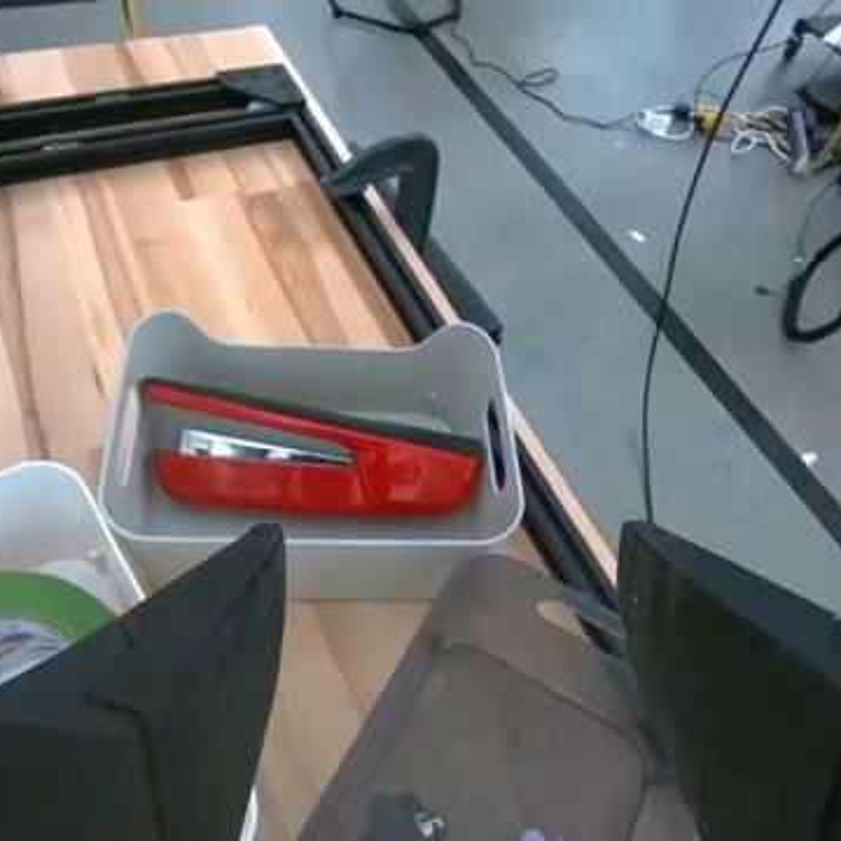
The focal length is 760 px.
In 3D, how far are the fingertips from the grey bin located at (454, 388)? Report lengths in inches. No need to be exact. Digits only.
Answer:
13
Tell me whether the red stapler located at (314, 466) sits left of the fingers.
Answer:
Yes
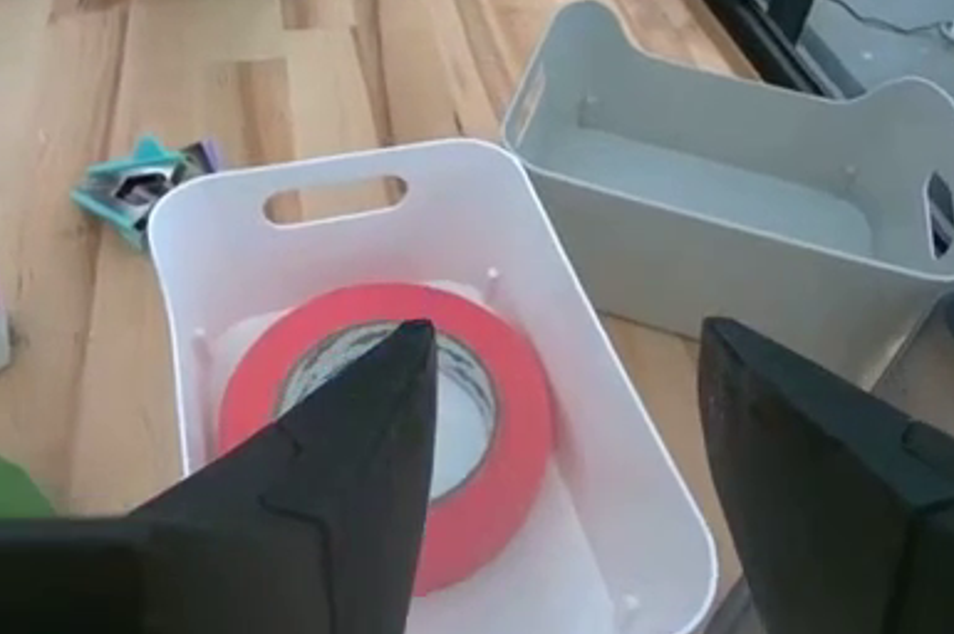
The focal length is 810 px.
In 3D, how far are the fingertips from the red tape located at (511, 414)? Report lengths in inches. No need to be exact. Digits only.
Answer:
8
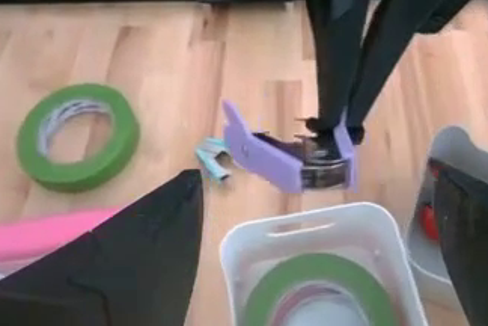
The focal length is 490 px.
In 3D, how far are the fingertips from the small teal stapler remover located at (213, 159)? Report lengths in inches. No need to be exact. Digits only.
Answer:
15
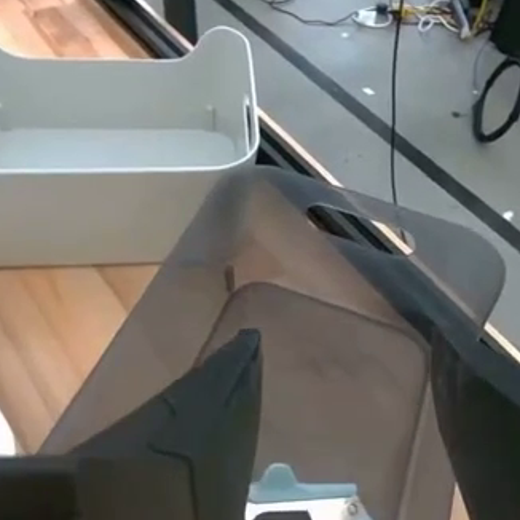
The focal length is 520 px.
In 3D, how far are the fingertips from the silver stapler remover located at (307, 506)? Report lengths in inches. No need to be exact. Digits only.
Answer:
6
